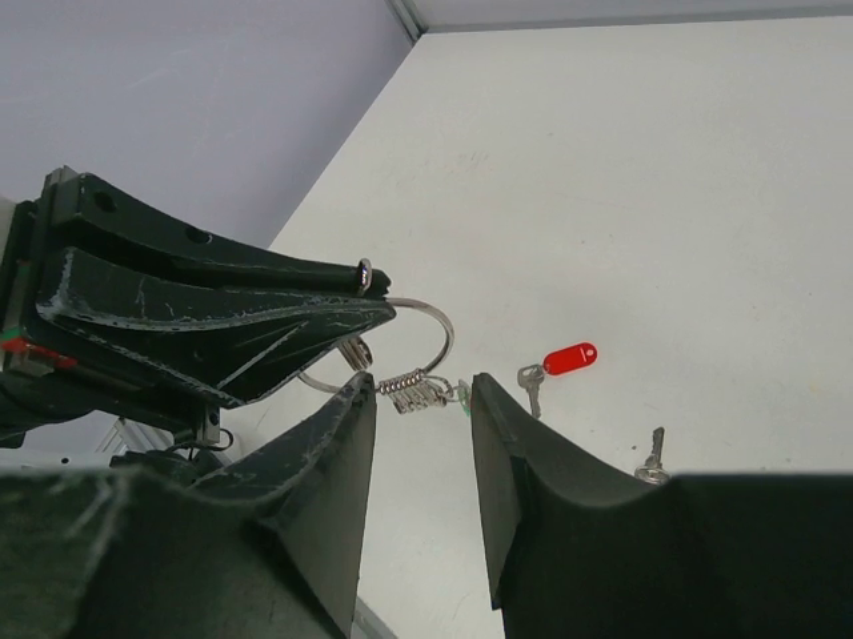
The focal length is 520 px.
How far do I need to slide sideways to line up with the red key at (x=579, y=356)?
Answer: Right by 13.6 cm
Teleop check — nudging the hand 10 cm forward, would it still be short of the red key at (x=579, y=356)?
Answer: Yes
